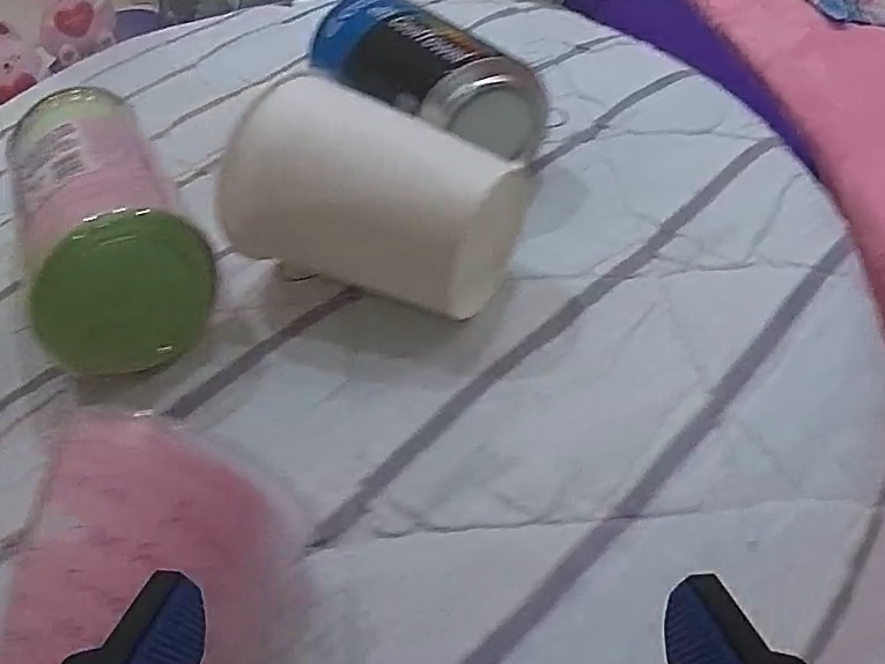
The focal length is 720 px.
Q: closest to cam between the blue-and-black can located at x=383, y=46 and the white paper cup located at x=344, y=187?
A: The white paper cup.
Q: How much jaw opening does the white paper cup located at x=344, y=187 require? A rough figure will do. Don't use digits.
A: Two inches.
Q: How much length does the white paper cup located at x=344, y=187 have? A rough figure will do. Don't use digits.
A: Four inches.
